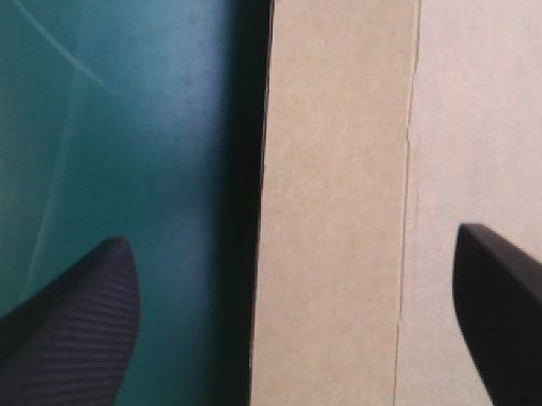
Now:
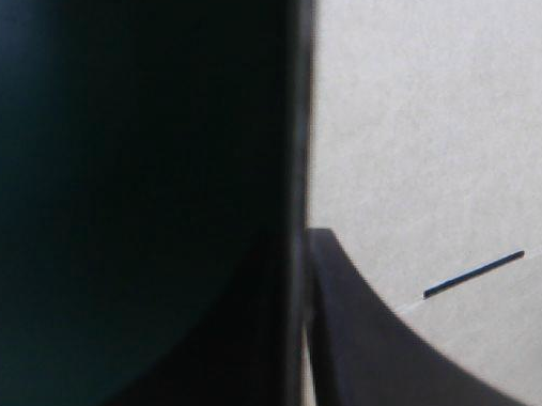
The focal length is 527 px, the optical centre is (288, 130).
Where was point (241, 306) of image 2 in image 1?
on the gripper
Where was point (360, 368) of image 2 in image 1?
on the gripper
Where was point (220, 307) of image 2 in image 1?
on the gripper
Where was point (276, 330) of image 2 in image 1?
on the gripper
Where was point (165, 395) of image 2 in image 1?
on the gripper
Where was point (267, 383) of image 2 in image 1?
on the gripper
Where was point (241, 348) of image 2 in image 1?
on the gripper
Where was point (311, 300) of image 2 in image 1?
on the gripper
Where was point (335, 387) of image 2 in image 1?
on the gripper
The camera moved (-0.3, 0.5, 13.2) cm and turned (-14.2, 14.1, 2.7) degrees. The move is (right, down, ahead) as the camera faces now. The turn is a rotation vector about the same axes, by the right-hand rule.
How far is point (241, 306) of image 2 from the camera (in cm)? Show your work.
In image 1: it moves with the camera, so can't triangulate
Depth by eye: about 8.5 cm
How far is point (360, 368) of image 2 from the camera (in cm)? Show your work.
In image 1: it moves with the camera, so can't triangulate
Depth by eye: about 6.7 cm
